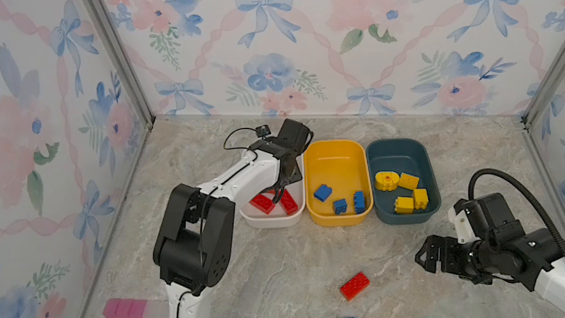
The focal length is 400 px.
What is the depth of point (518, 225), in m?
0.629
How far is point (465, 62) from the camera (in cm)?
112.4
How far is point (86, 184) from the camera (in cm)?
94.9
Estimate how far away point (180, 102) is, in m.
1.228
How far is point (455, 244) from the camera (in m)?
0.730
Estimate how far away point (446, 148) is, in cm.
116.2
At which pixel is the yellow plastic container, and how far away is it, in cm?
(338, 183), 106.7 cm
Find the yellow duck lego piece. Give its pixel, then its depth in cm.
(385, 180), 104.5 cm
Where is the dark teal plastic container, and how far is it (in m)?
(412, 157), 1.109 m
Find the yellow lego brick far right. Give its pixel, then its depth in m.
(420, 195), 1.020 m
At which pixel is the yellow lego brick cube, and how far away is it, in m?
(403, 204), 1.010 m
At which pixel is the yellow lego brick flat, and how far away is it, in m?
(410, 181), 1.059 m
